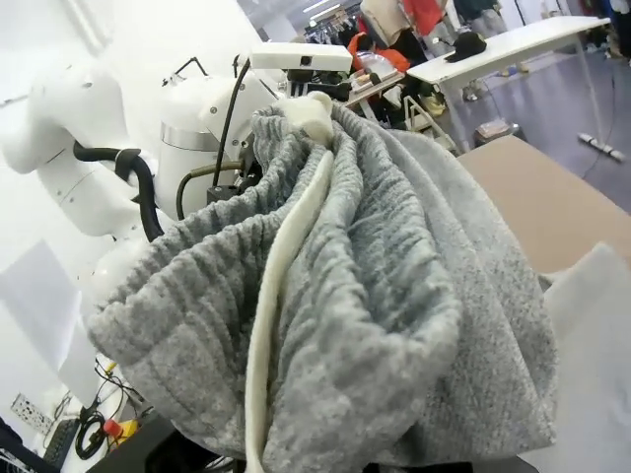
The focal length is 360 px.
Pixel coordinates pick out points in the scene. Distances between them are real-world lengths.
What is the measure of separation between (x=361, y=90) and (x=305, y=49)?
75.92 inches

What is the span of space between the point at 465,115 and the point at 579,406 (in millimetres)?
3574

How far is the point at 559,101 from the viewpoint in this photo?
243.0 centimetres

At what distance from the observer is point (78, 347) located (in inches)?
29.07

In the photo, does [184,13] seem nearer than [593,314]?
No

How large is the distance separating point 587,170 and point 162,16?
4.22 m

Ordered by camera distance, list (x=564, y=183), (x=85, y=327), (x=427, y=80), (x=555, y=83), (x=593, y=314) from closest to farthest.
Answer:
(x=593, y=314), (x=564, y=183), (x=85, y=327), (x=427, y=80), (x=555, y=83)

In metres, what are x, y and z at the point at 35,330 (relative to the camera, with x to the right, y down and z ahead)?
(-0.635, 0.188, 0.614)

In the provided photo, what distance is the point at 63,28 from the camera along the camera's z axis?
2754 mm

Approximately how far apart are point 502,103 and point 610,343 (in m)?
3.50

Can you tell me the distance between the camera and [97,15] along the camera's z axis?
9.735 ft

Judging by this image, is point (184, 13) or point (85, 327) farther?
point (184, 13)

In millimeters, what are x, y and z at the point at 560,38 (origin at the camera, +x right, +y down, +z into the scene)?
(1180, -1007, 1212)

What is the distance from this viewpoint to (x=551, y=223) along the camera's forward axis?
434 millimetres

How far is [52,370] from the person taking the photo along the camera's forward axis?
23.12 inches

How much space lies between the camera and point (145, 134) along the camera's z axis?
3804 millimetres

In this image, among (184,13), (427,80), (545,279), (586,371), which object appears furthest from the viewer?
(184,13)

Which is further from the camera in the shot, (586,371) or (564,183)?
(564,183)

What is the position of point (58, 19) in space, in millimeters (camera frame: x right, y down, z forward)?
(-2929, -2604, 2666)

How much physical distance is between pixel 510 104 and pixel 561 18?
149.8 cm

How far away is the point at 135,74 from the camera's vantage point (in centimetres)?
345.1

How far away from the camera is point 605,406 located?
21.9 cm

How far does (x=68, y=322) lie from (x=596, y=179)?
8.104 ft
